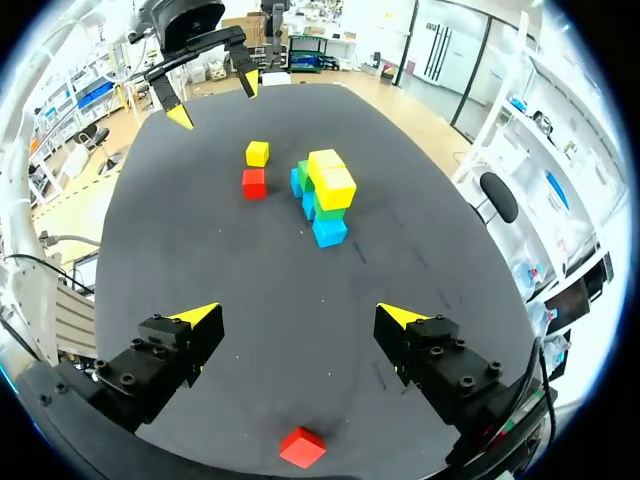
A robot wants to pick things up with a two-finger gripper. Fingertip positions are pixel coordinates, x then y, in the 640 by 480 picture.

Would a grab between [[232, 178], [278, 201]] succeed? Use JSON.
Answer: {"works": true}

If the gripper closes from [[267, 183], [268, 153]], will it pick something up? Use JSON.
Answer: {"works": false, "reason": "finger_hits_object"}

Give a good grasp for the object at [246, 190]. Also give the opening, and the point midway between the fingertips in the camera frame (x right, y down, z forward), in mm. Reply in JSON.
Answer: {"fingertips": [[237, 189], [272, 186]], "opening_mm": 51, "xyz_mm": [-74, -65, 290]}

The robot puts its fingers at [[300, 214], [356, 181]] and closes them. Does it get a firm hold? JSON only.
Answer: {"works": true}

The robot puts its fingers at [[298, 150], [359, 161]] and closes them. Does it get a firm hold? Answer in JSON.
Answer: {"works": false, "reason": "misses"}

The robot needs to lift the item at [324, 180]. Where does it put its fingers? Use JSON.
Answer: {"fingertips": [[288, 171], [357, 187]]}

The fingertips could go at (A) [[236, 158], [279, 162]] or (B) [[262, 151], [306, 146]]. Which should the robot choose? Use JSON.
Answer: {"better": "A", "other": "finger_hits_object"}

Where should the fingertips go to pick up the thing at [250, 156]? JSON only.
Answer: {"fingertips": [[243, 156], [274, 158]]}

